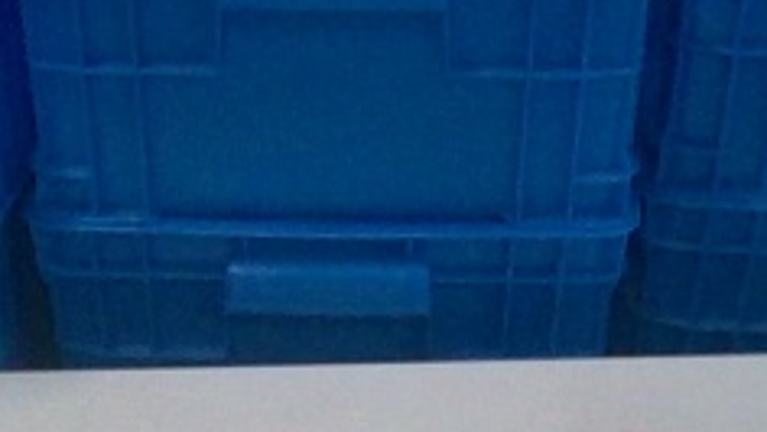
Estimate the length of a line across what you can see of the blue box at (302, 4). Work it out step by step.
Physical size ≈ 28.4 cm
Edge pixels: (24, 4), (645, 4)
Size in the image = 645 - 24 = 621 px
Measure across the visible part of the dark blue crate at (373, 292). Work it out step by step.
Physical size ≈ 28.7 cm
Edge pixels: (49, 287), (608, 296)
Size in the image = √((608 - 49)² + (296 - 287)²) = 559 px
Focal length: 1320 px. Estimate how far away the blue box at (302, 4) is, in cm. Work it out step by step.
Depth = focal length · physical size / size in the image = 1320 · 28.4 / 621 = 60.4 cm
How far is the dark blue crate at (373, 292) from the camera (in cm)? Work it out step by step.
Depth = focal length · physical size / size in the image = 1320 · 28.7 / 559 = 67.8 cm
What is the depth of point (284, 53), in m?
0.609
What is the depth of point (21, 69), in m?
0.651
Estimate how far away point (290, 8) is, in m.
0.583
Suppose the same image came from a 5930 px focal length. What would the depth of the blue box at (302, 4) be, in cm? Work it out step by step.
Depth = focal length · physical size / size in the image = 5930 · 28.4 / 621 = 271.2 cm
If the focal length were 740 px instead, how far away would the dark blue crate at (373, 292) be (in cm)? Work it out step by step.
Depth = focal length · physical size / size in the image = 740 · 28.7 / 559 = 38.0 cm
